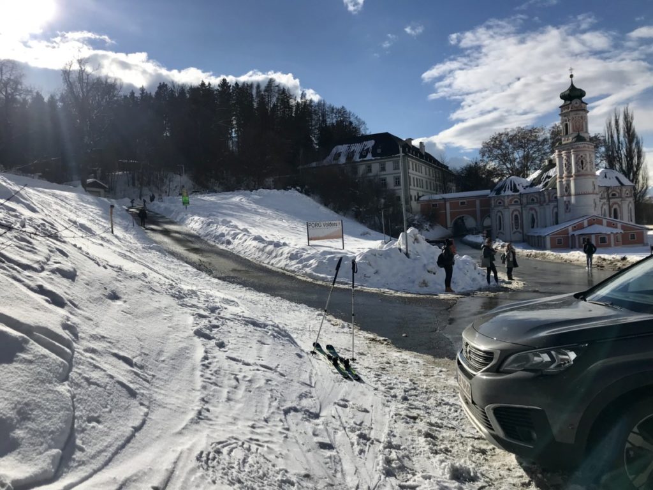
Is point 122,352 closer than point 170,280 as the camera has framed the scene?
Yes

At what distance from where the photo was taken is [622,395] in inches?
118

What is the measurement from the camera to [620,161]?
7238 centimetres

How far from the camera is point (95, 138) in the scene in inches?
2429

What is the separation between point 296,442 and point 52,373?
2018 mm

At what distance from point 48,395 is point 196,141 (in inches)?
2787

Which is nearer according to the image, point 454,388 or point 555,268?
point 454,388

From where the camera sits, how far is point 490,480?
3.62m

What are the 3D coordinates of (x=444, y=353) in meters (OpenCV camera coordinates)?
(2.06, 1.90, 7.71)

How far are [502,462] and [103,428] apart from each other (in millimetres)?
3297

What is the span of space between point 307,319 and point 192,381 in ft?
17.7

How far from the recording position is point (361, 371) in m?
6.34

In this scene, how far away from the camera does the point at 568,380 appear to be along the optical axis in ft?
10.1

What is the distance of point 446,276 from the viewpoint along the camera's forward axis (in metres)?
15.6

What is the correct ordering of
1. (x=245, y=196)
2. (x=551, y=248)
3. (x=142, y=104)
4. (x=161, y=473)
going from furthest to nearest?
(x=142, y=104), (x=551, y=248), (x=245, y=196), (x=161, y=473)

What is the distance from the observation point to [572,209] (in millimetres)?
61094

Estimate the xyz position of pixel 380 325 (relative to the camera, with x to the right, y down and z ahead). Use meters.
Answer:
(1.21, 1.82, 9.93)

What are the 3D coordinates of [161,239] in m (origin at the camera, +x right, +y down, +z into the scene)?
(-8.99, -0.29, 23.97)

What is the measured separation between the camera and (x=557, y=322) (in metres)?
3.47

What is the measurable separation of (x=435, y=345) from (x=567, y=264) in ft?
108

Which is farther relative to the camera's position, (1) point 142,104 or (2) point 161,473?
(1) point 142,104

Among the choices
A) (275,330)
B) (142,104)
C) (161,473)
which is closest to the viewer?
(161,473)

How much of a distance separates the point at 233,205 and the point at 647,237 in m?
54.4
